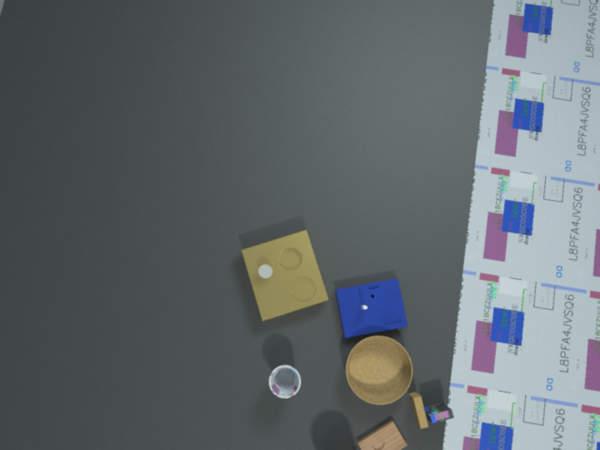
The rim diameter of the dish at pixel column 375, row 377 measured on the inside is 5 inches.
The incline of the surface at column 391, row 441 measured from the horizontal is 0 deg.
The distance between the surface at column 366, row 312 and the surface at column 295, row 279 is 6 inches.
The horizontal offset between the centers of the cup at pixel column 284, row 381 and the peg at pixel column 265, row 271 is 8 inches.
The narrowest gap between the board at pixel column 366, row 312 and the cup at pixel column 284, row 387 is 4 inches.
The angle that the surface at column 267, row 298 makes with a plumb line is 90 deg.
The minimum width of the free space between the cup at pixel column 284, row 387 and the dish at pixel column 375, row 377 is 4 inches.
